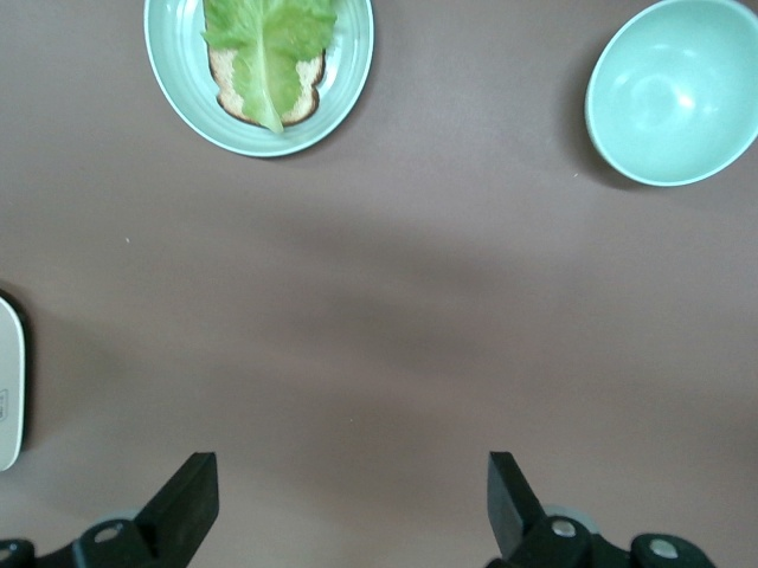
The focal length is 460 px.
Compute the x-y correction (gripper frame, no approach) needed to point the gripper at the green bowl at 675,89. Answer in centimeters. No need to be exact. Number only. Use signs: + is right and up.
+25, +21

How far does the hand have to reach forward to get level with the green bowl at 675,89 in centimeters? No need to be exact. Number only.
23

